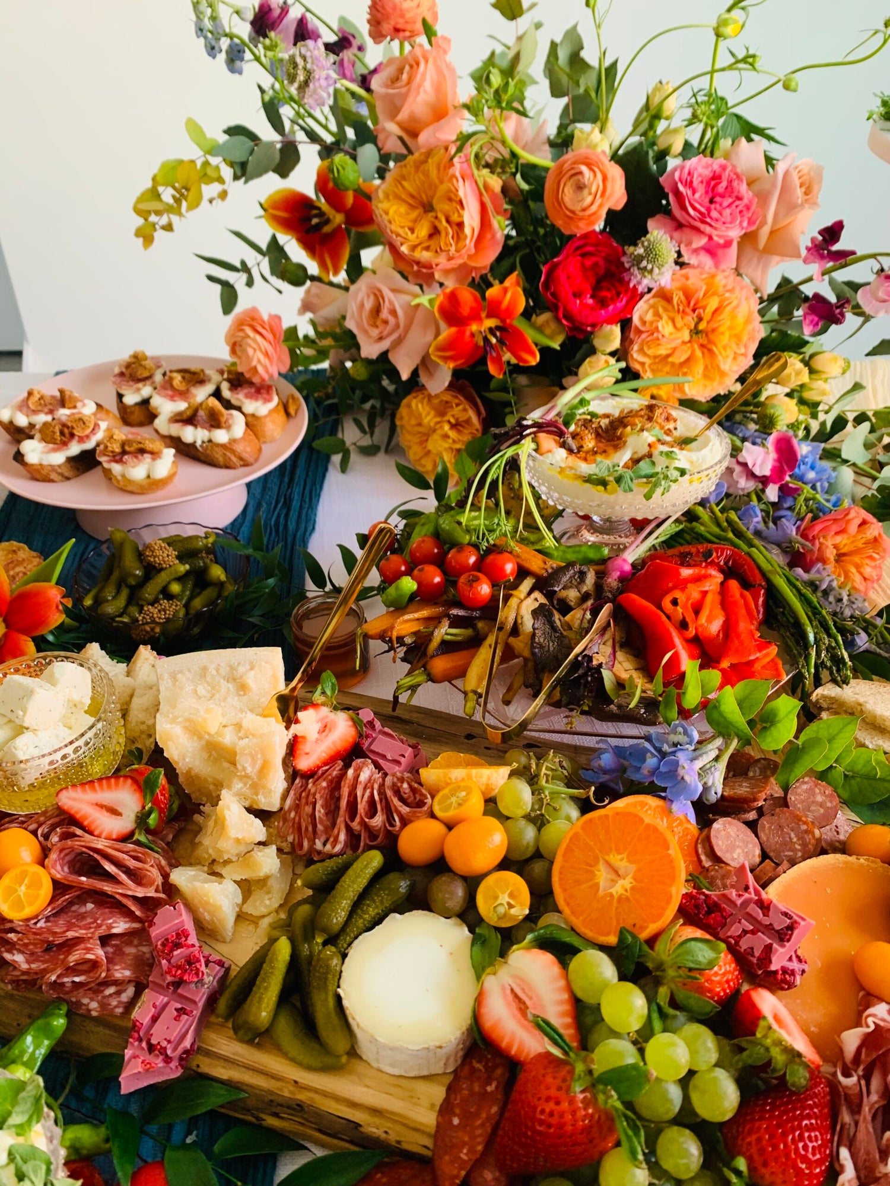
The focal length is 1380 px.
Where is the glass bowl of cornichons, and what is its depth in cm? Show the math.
Pixel: (159, 582)
Endpoints: (75, 598), (249, 564)
Apparent size = √((249 − 75)² + (598 − 564)²) = 177 px
Physical size ≈ 11.3 cm
Distance = focal length × physical size ÷ apparent size = 1380 × 11.3 ÷ 177 = 88.1 cm
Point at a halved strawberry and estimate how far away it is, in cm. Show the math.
Pixel: (523, 1001)
Endpoints: (508, 1057), (542, 951)
Apparent size = √((542 − 508)² + (1057 − 951)²) = 111 px
Physical size ≈ 5.1 cm
Distance = focal length × physical size ÷ apparent size = 1380 × 5.1 ÷ 111 = 63.4 cm
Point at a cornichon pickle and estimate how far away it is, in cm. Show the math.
Pixel: (329, 1001)
Endpoints: (321, 947), (334, 1053)
Apparent size = √((334 − 321)² + (1053 − 947)²) = 107 px
Physical size ≈ 5.0 cm
Distance = focal length × physical size ÷ apparent size = 1380 × 5.0 ÷ 107 = 64.5 cm
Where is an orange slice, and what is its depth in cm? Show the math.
Pixel: (618, 875)
Endpoints: (593, 941), (641, 812)
Apparent size = √((641 − 593)² + (941 − 812)²) = 138 px
Physical size ≈ 6.6 cm
Distance = focal length × physical size ÷ apparent size = 1380 × 6.6 ÷ 138 = 66.0 cm
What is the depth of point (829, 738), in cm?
72.0
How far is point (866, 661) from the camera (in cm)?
85.3
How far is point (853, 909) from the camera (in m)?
0.692
